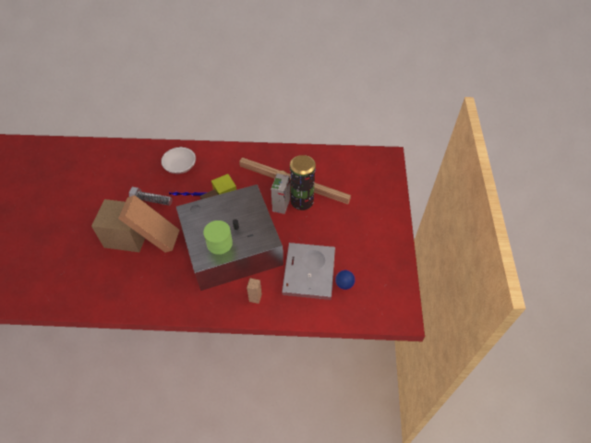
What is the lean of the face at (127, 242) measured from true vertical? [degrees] 0 deg
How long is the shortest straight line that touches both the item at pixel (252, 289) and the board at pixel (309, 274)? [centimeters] 4.2 cm
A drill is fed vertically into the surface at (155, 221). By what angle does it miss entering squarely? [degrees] 56 deg
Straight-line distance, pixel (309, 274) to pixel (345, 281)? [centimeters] 7.6 cm
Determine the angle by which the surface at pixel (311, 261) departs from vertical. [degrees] 90 deg
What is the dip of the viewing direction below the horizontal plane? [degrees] 54 deg
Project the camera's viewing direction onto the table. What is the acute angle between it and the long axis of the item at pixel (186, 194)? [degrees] 88 deg
